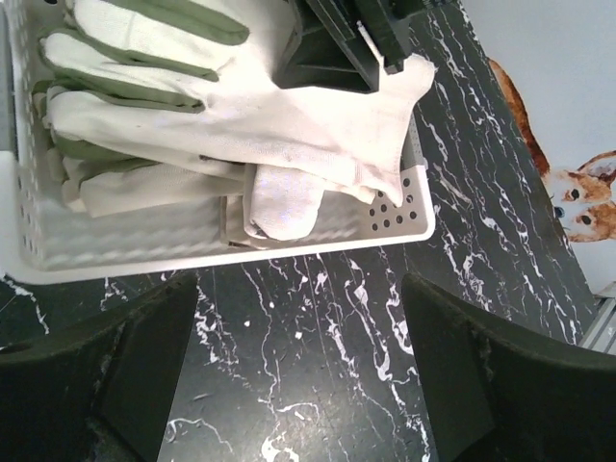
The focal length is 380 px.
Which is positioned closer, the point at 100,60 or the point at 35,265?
the point at 35,265

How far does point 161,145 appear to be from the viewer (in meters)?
0.224

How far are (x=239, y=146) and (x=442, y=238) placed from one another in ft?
0.986

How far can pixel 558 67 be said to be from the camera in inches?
22.97

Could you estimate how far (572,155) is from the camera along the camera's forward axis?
61.2cm

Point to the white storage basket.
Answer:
(289, 251)

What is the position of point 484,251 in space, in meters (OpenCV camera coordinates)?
(0.237, 0.022, 0.483)

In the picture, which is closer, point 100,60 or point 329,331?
point 100,60

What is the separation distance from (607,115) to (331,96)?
1.695 ft

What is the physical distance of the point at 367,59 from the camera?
221 millimetres

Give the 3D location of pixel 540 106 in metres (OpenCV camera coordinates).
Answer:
(0.399, -0.213, 0.621)

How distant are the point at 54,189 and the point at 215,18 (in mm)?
155

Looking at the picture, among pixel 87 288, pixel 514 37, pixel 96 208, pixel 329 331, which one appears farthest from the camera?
pixel 514 37

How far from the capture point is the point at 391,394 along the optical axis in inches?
14.35

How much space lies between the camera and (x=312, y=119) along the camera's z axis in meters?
0.289

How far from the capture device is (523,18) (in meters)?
0.596

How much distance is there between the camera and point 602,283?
64.6 cm

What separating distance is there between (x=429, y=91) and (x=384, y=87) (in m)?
0.223
